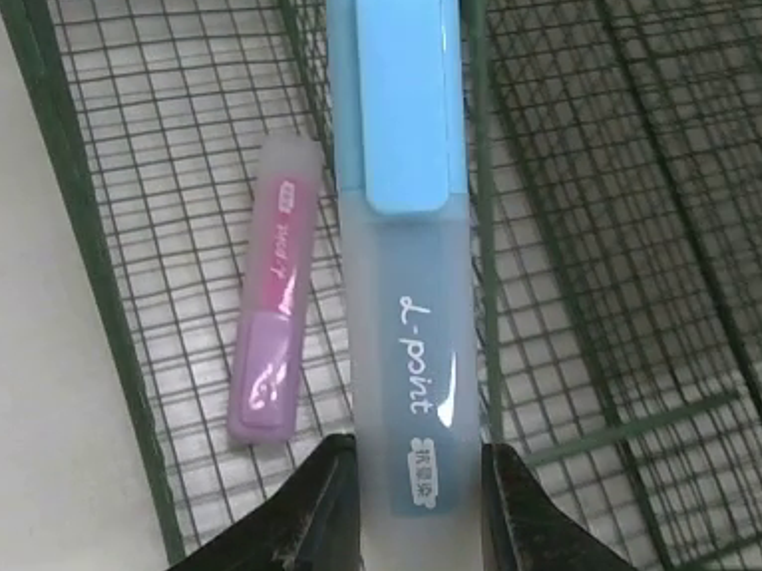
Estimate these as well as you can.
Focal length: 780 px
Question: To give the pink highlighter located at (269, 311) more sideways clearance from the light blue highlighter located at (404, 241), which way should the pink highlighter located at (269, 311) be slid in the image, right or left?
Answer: Left.

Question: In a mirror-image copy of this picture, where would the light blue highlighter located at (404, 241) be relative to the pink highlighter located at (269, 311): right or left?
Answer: Left.

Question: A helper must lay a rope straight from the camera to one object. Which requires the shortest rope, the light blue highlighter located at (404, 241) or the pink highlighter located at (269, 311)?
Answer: The light blue highlighter.

